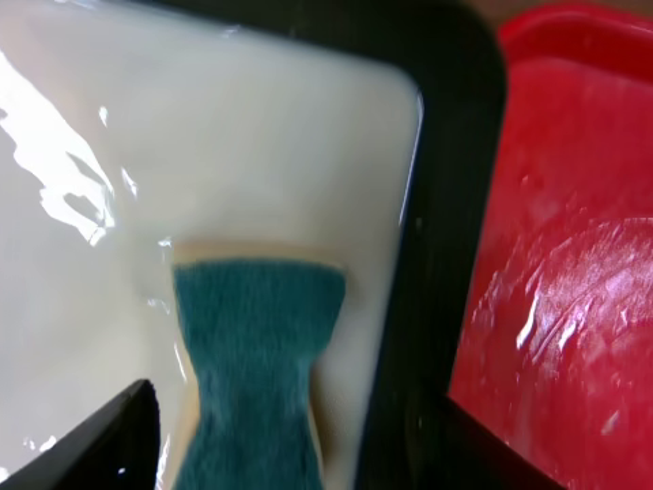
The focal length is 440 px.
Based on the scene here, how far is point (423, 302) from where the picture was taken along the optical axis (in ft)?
0.50

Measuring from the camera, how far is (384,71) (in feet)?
0.53

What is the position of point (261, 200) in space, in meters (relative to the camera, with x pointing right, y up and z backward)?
(-0.023, 0.016, -0.156)

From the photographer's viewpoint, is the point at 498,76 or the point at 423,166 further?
the point at 423,166

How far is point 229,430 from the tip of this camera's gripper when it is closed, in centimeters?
5.0

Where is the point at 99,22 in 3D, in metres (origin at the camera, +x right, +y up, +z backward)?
(-0.076, 0.074, -0.140)

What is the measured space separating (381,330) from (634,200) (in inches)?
4.75

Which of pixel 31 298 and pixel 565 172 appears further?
pixel 565 172

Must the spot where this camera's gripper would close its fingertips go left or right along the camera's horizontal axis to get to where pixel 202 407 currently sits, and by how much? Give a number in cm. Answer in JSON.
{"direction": "left", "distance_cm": 2.8}

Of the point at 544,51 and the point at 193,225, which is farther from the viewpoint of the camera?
the point at 544,51

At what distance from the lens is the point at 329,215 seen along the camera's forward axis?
0.532ft

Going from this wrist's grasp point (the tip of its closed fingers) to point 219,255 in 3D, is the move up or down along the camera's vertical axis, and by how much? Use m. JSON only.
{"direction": "up", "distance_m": 0.030}

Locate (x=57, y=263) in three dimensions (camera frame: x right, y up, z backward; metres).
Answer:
(-0.092, -0.006, -0.142)

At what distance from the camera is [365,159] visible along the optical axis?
0.16 metres

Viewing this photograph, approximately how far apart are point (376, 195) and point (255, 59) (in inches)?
2.55

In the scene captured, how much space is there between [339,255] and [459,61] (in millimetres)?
75

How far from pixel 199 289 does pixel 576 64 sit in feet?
0.55

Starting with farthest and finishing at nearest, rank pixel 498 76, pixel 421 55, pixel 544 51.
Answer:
pixel 544 51 > pixel 421 55 > pixel 498 76

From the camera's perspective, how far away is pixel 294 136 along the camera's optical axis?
0.16 m

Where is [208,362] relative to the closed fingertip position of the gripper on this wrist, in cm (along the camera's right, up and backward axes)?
(-2.5, -0.2, -3.6)

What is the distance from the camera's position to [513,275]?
18.4cm

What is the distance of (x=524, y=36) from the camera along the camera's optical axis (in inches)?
6.49

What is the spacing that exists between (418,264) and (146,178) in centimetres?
9.8

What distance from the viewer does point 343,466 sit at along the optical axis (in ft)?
0.56

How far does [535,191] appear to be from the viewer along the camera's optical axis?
0.18 metres

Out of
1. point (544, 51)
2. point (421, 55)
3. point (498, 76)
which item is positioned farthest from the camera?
point (544, 51)

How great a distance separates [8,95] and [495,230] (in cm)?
18.2
